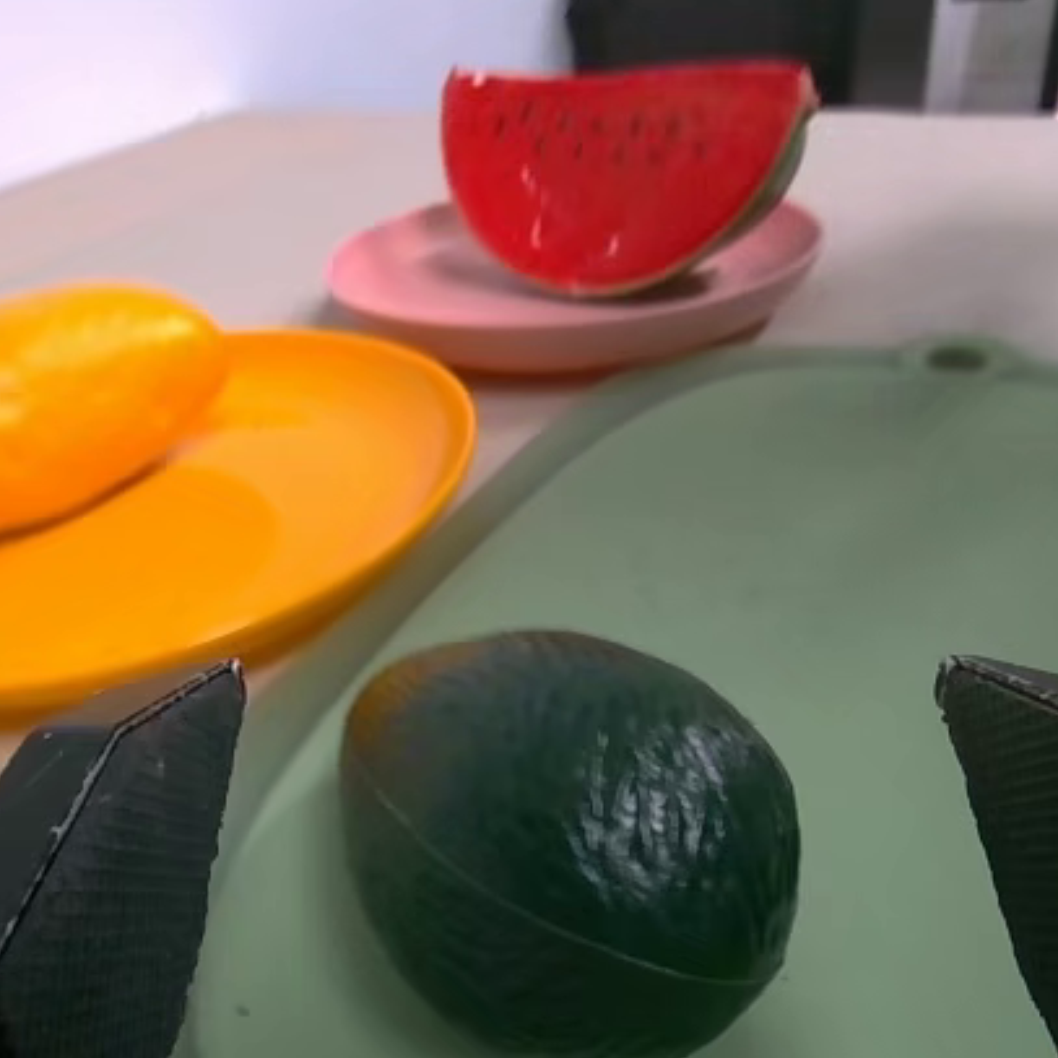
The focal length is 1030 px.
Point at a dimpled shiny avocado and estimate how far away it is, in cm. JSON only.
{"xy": [570, 827], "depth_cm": 12.6}
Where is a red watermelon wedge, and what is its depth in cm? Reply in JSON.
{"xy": [599, 183], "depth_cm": 40.0}
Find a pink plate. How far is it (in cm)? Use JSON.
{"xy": [409, 276], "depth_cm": 44.0}
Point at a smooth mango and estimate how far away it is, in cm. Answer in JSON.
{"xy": [27, 404], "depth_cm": 26.9}
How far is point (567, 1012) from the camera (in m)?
0.123
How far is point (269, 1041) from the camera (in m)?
0.154
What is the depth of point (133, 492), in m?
0.304
